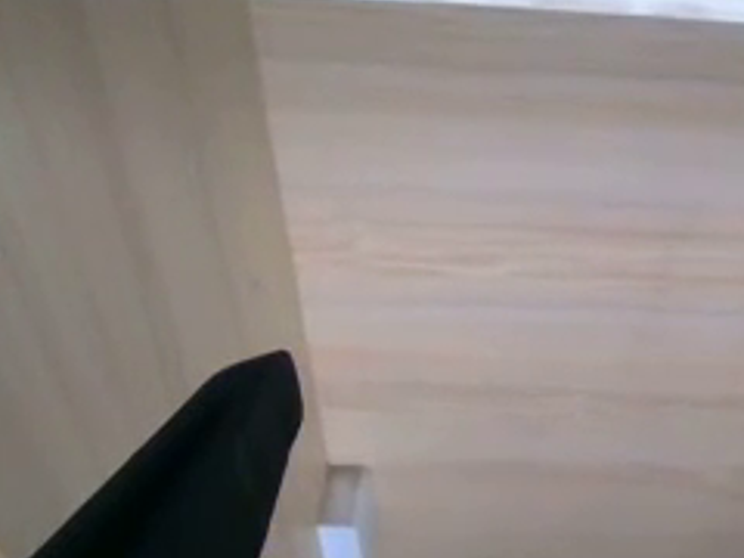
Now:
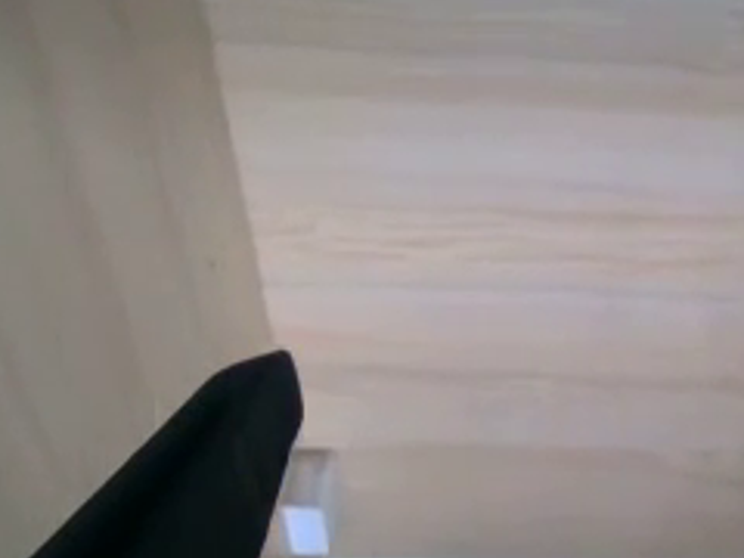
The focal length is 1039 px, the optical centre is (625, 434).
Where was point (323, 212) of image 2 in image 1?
[365, 230]
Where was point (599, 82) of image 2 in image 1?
[649, 99]
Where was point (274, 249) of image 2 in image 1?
[314, 267]
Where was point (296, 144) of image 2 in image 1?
[339, 161]
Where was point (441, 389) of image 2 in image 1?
[479, 406]
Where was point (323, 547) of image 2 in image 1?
out of view
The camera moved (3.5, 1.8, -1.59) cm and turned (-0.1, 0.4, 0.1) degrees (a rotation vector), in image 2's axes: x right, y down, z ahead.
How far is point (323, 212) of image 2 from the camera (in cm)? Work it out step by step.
Match in image 1: (365, 230)
Lens distortion: small
Corrected for the turn = (365, 230) rotated by (0.1, -0.4, -0.1) degrees = (357, 228)
Shift in x = 357 − 323 = 34 px
Pixels from centre = 357 − 625 = -268 px
Depth = (focal length × move right − pixels from centre × move ahead) / shift = (1039 × 3.5 − (-268) × (-1.59)) / 34 = (3636.5 − 426.12) / 34 = 3210.38 / 34 = 94.4 cm
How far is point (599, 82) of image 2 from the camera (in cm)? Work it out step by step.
Match in image 1: (649, 99)
Lens distortion: small
Corrected for the turn = (649, 99) rotated by (0.1, -0.4, -0.1) degrees = (641, 97)
Shift in x = 641 − 599 = 42 px
Pixels from centre = 641 − 625 = 16 px
Depth = (focal length × move right − pixels from centre × move ahead) / shift = (1039 × 3.5 − 16 × (-1.59)) / 42 = (3636.5 − (-25.44)) / 42 = 3661.94 / 42 = 87.2 cm
